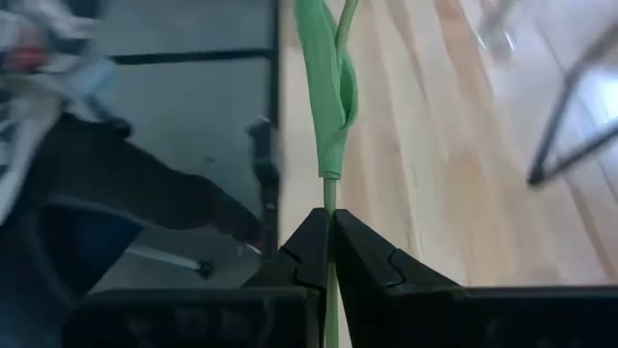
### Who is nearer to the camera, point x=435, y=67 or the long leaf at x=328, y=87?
The long leaf at x=328, y=87, I think.

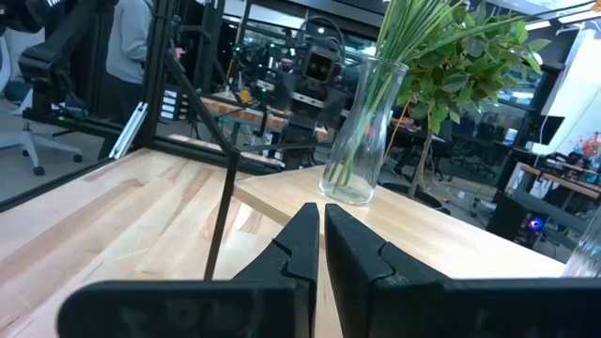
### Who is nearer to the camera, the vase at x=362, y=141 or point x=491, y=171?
The vase at x=362, y=141, I think.

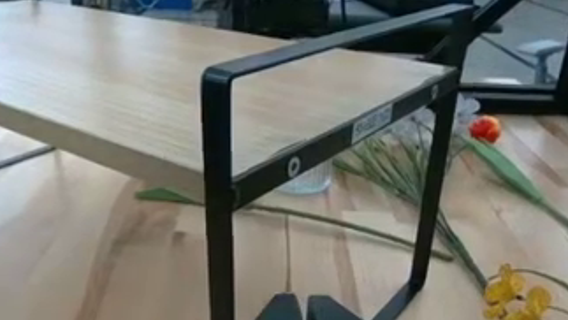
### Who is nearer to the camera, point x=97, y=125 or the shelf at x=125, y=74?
Point x=97, y=125, I think.

